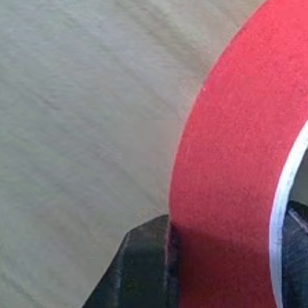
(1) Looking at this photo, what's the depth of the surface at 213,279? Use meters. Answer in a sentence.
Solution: The distance between the lens and the surface at 213,279 is 0.093 m.
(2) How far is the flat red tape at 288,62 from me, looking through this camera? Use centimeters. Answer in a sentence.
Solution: From where the picture was taken, the flat red tape at 288,62 is about 9.0 cm away.
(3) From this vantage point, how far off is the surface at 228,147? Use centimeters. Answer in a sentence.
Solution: The depth of the surface at 228,147 is 9.1 cm.
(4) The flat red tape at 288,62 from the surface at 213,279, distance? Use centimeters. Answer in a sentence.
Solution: From the flat red tape at 288,62 to the surface at 213,279 it is 3.9 cm.
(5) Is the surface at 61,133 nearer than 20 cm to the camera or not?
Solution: Yes
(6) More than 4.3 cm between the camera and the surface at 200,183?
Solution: Yes
